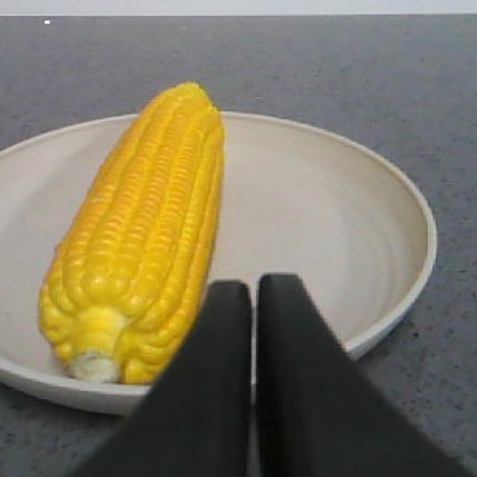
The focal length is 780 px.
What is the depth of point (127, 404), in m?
0.218
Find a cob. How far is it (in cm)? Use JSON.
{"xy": [121, 291], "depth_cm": 23.0}
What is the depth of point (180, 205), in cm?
27.1
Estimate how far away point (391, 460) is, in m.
0.070
